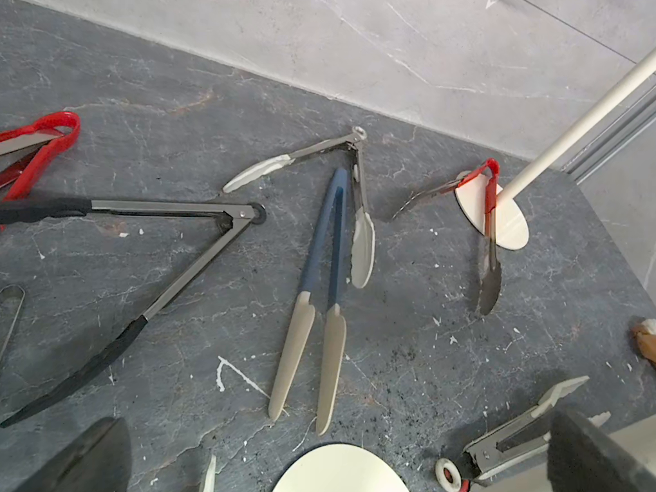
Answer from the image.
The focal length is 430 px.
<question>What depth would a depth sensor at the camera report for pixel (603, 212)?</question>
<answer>About 34.6 inches.</answer>
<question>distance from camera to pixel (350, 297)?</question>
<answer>About 17.4 inches.</answer>
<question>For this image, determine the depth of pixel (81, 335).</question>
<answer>About 12.4 inches.</answer>
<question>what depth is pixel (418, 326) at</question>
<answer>About 18.3 inches.</answer>
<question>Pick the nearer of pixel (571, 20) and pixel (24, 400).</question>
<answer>Pixel (24, 400).</answer>
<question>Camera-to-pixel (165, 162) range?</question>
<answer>About 16.7 inches.</answer>
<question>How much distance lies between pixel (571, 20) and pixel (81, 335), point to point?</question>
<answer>About 29.0 inches.</answer>
